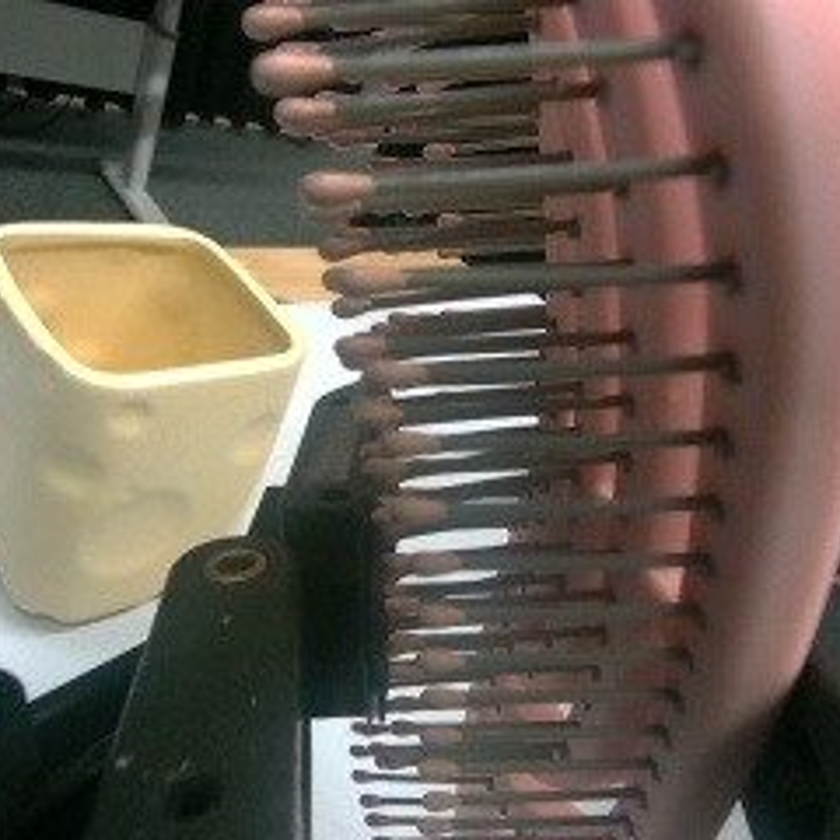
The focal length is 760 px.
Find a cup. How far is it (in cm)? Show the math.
Location: (131, 341)
Edges: (121, 606), (140, 225)
Span in the image = sqrt((140 - 121)^2 + (606 - 225)^2) = 381 px
True span ≈ 13.1 cm
Depth = focal length * true span / span in the image = 760 * 13.1 / 381 = 26.1 cm
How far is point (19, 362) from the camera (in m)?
0.205
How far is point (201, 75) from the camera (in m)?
2.044
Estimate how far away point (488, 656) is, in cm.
7.5
